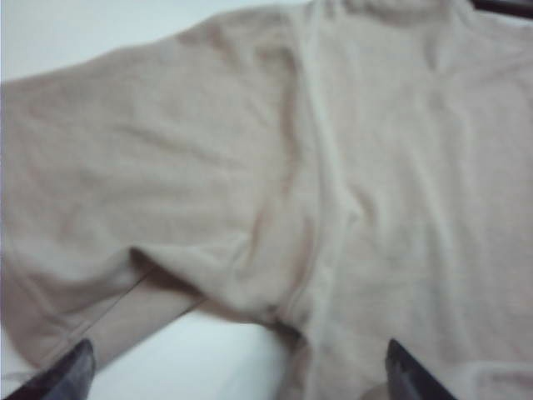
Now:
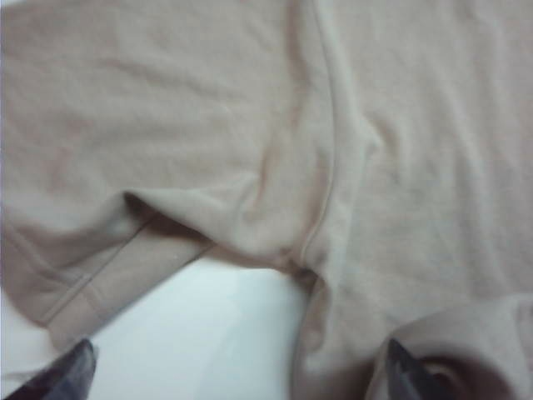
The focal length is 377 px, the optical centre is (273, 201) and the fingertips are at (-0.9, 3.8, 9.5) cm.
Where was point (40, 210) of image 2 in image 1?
[50, 258]
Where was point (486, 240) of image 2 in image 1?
[455, 308]
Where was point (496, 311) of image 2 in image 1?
[461, 376]
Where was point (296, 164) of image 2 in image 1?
[285, 228]
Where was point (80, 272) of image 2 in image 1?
[81, 319]
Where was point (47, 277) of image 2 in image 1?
[52, 321]
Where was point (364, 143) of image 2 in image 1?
[346, 213]
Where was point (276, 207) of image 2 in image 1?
[266, 266]
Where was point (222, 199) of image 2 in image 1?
[217, 257]
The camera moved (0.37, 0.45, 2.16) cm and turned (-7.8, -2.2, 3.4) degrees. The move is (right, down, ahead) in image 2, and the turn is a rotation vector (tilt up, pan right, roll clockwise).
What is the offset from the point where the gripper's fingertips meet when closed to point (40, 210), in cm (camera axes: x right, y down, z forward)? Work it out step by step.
Match in image 1: (50, 258)
Lens distortion: small
Without the rotation = (50, 258) rotated by (7.8, 2.2, -3.4) degrees = (74, 218)
Disparity in x = 74 - 40 = 34 px
Pixels from centre = 74 - 273 = -199 px
Depth = (focal length * move right - pixels from centre * move ahead) / disparity = (377 * 0.37 - (-199) * 2.16) / 34 = (139.49 - (-429.84)) / 34 = 569.33 / 34 = 16.7 cm
Right of the camera = (x - centre x) * depth / focal length = (40 - 273) * 16.7 / 377 = -10.3 cm
Down from the camera = (y - centre y) * depth / focal length = (210 - 201) * 16.7 / 377 = 0.4 cm
From the fingertips = (right, down, depth) - fingertips = (-10.3, 0.4, 16.7) - (-0.9, 3.8, 9.5) = (-9.4, -3.4, 7.2) cm
Is that point where the fingertips would close? no
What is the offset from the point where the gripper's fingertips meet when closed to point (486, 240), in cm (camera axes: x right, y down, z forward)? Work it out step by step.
Match in image 1: (455, 308)
Lens distortion: small
Without the rotation = (455, 308) rotated by (7.8, 2.2, -3.4) degrees = (472, 245)
Disparity in x = 472 - 486 = -14 px
Pixels from centre = 472 - 273 = 199 px
Depth = (focal length * move right - pixels from centre * move ahead) / disparity = (377 * 0.37 - 199 * 2.16) / (-14) = (139.49 - 429.84) / (-14) = -290.35 / (-14) = 20.7 cm
Right of the camera = (x - centre x) * depth / focal length = (486 - 273) * 20.7 / 377 = 11.7 cm
Down from the camera = (y - centre y) * depth / focal length = (240 - 201) * 20.7 / 377 = 2.1 cm
From the fingertips = (right, down, depth) - fingertips = (11.7, 2.1, 20.7) - (-0.9, 3.8, 9.5) = (12.6, -1.7, 11.2) cm
Is that point where the fingertips would close? no
